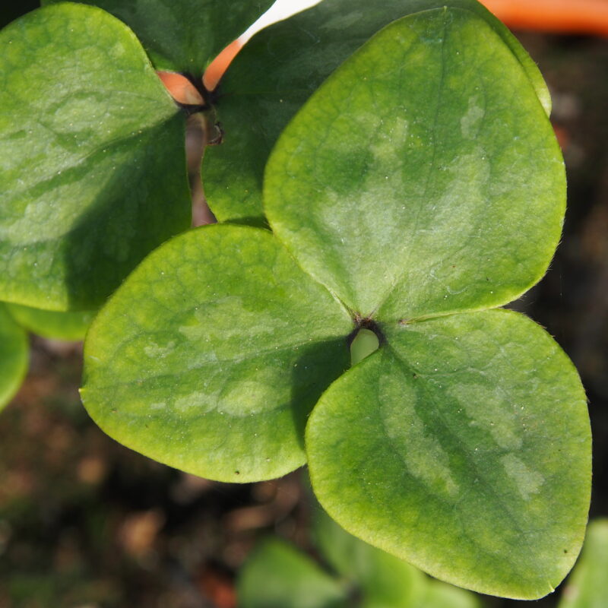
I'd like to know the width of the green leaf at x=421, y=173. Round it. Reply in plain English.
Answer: Measured across, the green leaf at x=421, y=173 comes to 4 cm.
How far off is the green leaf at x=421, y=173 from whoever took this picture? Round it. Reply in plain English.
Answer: By my estimate, the green leaf at x=421, y=173 is 11 cm from the camera.
